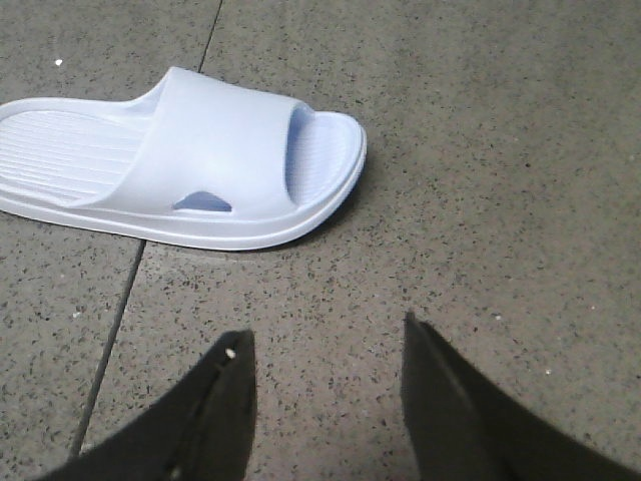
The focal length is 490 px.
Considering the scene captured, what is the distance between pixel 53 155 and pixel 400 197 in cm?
21.0

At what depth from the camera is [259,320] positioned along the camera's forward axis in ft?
0.856

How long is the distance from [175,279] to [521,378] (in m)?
0.187

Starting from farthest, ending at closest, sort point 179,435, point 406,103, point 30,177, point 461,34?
point 461,34, point 406,103, point 30,177, point 179,435

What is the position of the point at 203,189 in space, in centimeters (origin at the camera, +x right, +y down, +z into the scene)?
(-6.1, -2.1, 26.4)

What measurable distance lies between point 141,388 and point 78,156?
0.143 meters

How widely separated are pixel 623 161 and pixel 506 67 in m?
0.115

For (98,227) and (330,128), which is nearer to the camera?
(98,227)

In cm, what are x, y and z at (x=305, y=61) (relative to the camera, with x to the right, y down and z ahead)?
(-0.9, -13.3, 39.2)

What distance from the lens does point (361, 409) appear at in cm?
23.4

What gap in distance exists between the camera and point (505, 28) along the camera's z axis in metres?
0.424

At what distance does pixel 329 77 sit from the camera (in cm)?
38.1

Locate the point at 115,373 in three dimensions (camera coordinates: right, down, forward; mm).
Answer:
(-98, 70, 242)

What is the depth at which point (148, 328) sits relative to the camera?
25.7cm

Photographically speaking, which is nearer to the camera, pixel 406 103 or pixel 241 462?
pixel 241 462

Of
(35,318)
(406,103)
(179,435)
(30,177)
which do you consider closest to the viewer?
(179,435)

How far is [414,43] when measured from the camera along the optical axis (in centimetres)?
40.9

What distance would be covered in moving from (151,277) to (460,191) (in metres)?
0.194

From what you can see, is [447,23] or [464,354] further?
[447,23]

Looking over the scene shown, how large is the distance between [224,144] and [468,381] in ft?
0.694

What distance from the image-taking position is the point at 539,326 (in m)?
0.262

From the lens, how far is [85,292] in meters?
0.269

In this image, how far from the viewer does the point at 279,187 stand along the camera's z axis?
0.884ft
